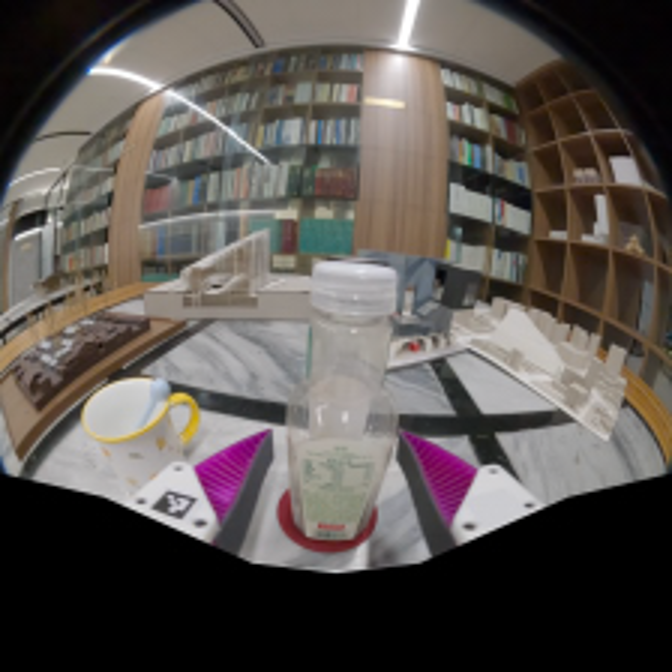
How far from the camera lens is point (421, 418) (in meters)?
0.34

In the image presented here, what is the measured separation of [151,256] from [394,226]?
2387 mm

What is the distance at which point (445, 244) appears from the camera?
77.32 inches

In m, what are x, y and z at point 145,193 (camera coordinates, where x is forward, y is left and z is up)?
(1.893, 2.043, 1.518)

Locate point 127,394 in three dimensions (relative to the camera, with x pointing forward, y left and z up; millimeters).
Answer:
(194, 209, -59)

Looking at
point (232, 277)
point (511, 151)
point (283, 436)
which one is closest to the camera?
point (283, 436)

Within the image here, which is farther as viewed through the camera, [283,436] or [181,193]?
[181,193]

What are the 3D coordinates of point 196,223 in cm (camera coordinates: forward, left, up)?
(201.0, 128.9, 103.1)

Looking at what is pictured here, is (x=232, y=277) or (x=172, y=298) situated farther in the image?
(x=232, y=277)

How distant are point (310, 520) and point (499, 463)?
0.24 m

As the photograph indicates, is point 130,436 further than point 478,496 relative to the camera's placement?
Yes

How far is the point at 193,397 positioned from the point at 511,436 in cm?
47.4

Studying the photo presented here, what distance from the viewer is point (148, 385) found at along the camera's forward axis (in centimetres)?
21.3

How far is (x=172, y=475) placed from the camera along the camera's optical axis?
0.269 feet

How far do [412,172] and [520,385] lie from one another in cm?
197.9

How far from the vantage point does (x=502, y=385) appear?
0.44 metres

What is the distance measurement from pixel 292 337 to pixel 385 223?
1679 millimetres

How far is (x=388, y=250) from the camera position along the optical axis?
2.01 meters

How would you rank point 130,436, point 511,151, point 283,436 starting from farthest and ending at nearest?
1. point 511,151
2. point 283,436
3. point 130,436

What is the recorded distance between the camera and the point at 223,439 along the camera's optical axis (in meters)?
0.28

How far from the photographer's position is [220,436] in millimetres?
279

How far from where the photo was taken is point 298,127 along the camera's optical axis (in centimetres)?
170.1

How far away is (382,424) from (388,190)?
2143mm
